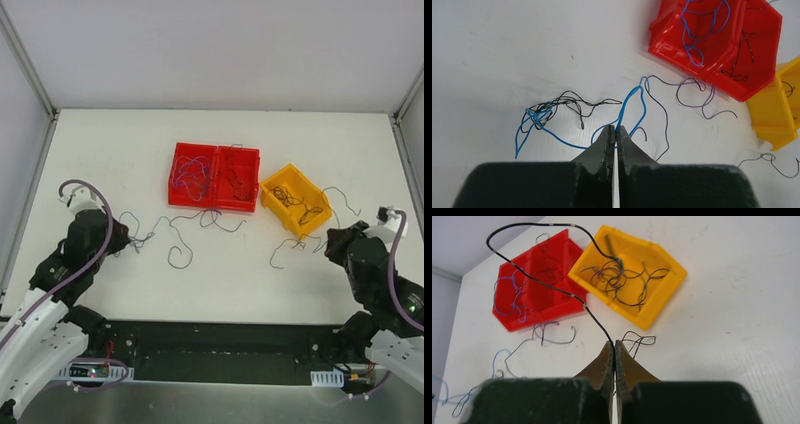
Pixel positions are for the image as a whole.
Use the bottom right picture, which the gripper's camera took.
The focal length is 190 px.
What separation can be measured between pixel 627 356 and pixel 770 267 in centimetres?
30.3

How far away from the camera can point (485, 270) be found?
2.366ft

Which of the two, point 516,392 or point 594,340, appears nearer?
point 516,392

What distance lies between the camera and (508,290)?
0.502m

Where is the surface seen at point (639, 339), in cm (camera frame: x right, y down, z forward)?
(4.7, 3.7, 34.7)

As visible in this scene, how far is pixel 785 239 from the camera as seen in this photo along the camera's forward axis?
0.281 m

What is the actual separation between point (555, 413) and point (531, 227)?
2.458ft

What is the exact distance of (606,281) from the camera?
404 mm

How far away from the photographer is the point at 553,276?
488 mm

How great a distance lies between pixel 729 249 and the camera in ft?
1.029

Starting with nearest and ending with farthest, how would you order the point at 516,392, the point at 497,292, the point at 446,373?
the point at 516,392 → the point at 497,292 → the point at 446,373

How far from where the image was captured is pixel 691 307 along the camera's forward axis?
0.319 m

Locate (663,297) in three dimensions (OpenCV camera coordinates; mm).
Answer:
(81, -37, 310)

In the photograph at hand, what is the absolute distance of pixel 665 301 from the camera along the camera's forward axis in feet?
1.026

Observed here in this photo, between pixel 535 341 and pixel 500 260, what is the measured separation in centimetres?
40.4

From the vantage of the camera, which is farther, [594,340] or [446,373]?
[446,373]

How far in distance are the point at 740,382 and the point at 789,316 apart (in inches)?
4.44
